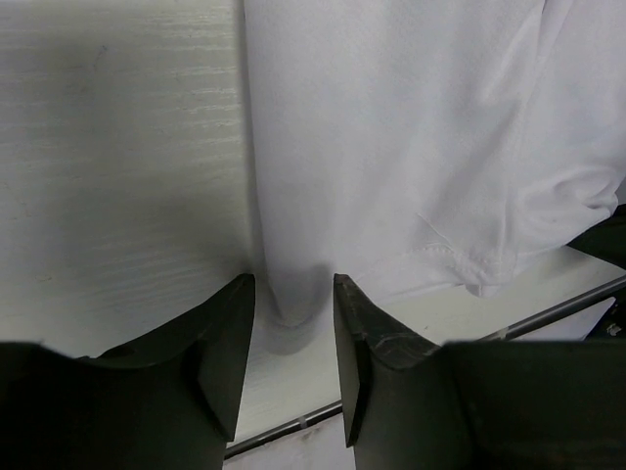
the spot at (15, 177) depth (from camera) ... 9.9 centimetres
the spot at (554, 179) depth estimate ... 19.6 centimetres
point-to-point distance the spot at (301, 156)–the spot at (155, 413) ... 9.2 centimetres
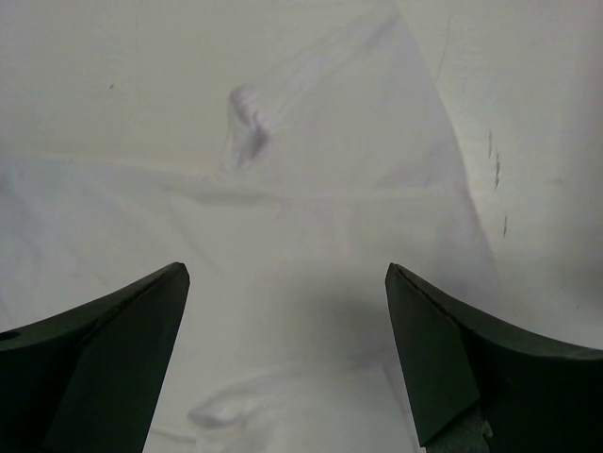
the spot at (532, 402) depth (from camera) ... 5.8 centimetres
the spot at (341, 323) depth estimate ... 26.9 centimetres
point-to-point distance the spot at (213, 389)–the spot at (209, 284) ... 8.7 centimetres
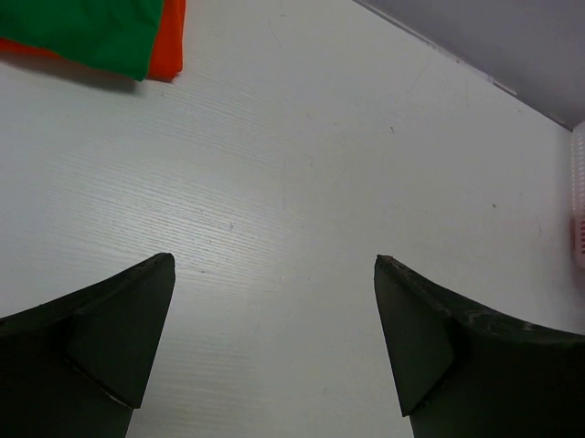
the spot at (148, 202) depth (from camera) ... 32.4 centimetres
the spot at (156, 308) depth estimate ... 13.2 centimetres
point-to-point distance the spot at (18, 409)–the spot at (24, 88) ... 32.3 centimetres
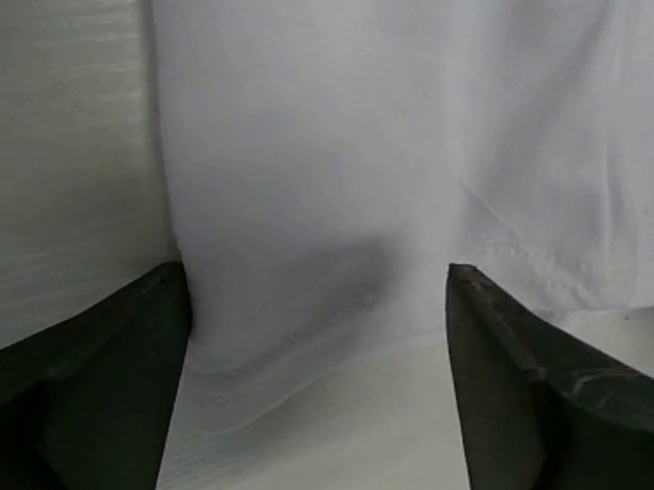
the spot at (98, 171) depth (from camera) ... 13.2 centimetres
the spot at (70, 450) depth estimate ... 8.7 centimetres
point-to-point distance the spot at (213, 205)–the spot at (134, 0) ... 4.6 centimetres
